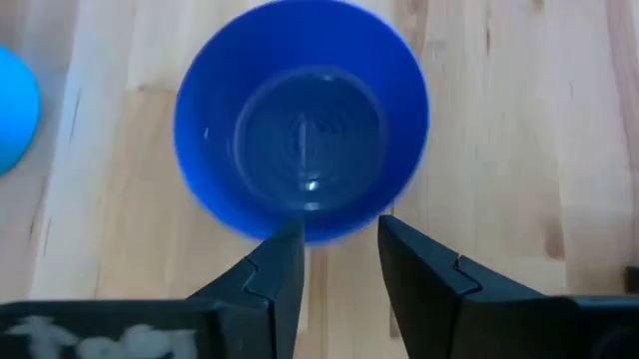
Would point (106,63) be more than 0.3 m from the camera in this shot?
no

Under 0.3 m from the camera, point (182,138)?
yes

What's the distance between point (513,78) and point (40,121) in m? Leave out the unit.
0.305

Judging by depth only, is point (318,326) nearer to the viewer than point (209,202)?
no

